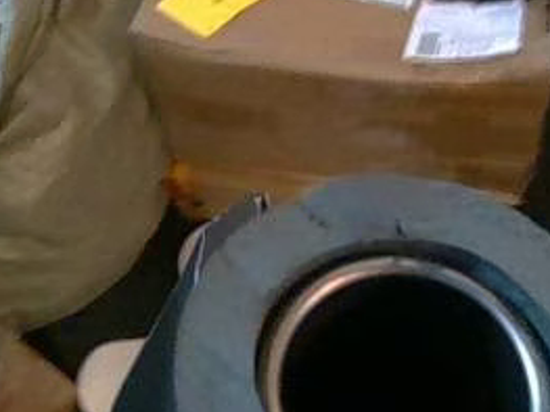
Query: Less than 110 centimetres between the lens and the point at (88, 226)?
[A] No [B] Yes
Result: [B]
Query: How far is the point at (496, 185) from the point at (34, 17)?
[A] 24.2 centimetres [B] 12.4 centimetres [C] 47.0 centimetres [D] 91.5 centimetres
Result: [C]
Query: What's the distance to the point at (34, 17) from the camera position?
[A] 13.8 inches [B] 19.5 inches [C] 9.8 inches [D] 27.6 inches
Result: [D]
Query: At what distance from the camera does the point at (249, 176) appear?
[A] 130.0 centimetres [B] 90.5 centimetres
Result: [B]
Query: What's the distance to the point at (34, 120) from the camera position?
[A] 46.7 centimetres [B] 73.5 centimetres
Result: [B]
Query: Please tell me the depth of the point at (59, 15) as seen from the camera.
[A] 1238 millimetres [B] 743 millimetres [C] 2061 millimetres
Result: [B]
